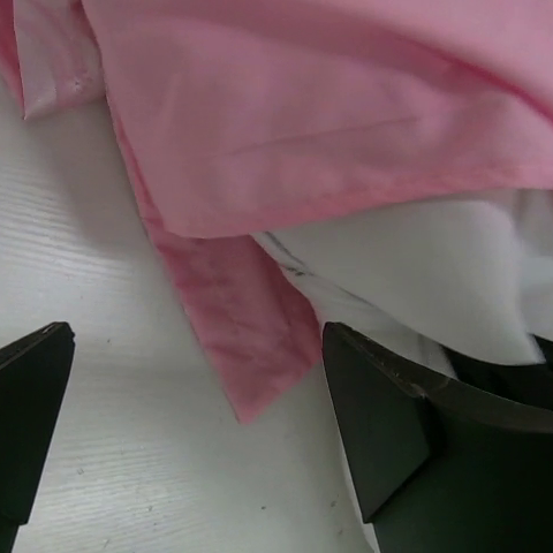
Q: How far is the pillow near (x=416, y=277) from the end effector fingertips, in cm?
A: 8.6 centimetres
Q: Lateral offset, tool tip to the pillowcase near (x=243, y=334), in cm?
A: right: 2.6 centimetres
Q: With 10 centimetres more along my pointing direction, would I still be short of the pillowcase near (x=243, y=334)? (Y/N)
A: N
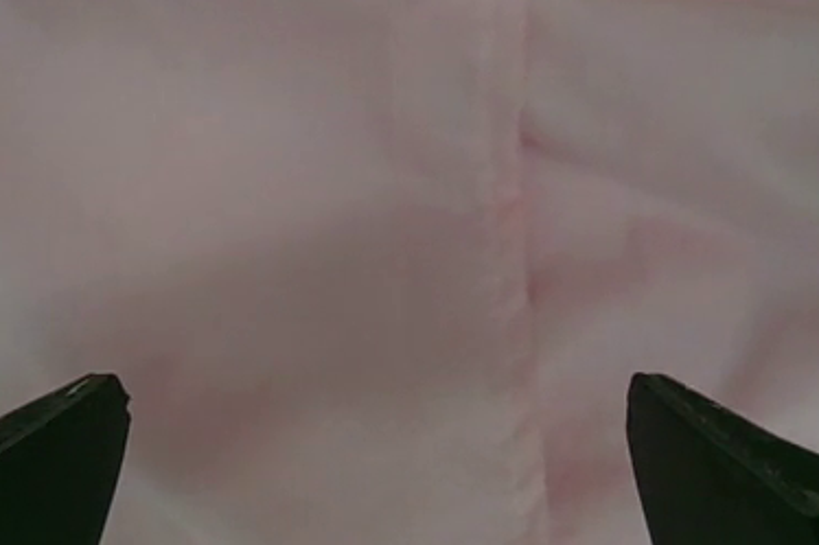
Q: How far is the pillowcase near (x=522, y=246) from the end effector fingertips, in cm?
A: 7.2 centimetres
